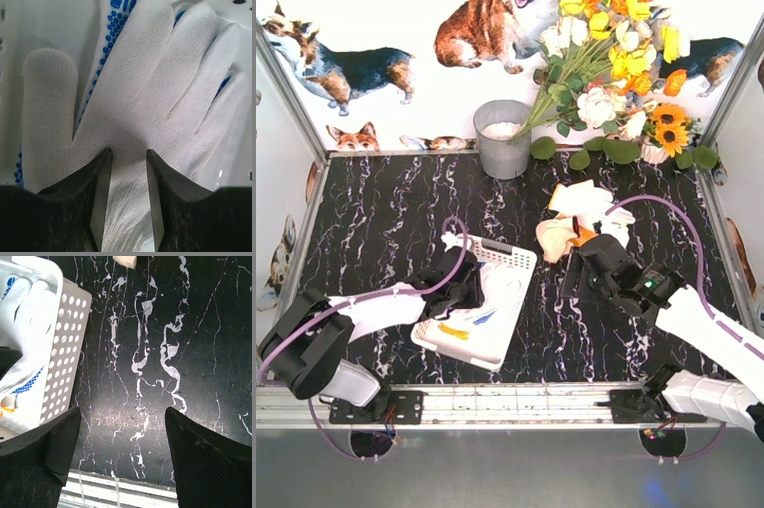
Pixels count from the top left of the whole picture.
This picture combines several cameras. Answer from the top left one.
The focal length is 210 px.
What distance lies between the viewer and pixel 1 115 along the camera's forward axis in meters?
0.12

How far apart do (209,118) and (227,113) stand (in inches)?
0.70

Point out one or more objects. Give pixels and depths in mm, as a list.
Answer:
- blue-dotted glove (118,21): 127 mm
- white glove (159,94): 139 mm

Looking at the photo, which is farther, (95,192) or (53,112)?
(53,112)

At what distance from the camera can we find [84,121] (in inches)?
5.25

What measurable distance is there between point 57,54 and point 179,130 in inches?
3.72

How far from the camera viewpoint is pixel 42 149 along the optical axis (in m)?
0.13

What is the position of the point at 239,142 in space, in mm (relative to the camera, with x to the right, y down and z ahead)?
(102, 15, 183)

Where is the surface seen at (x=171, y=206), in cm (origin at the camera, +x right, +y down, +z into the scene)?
(1.3, 2.3, 5.9)

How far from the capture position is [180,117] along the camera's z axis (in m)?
0.15

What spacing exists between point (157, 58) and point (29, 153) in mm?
100

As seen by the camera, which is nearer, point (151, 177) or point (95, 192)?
point (95, 192)

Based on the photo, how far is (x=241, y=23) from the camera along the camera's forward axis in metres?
0.15

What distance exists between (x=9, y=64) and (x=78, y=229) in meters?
0.10

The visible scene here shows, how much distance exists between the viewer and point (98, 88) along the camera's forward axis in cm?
12.8

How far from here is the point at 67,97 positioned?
12.7 centimetres

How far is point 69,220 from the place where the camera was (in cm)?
5.3

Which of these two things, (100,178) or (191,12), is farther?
(191,12)
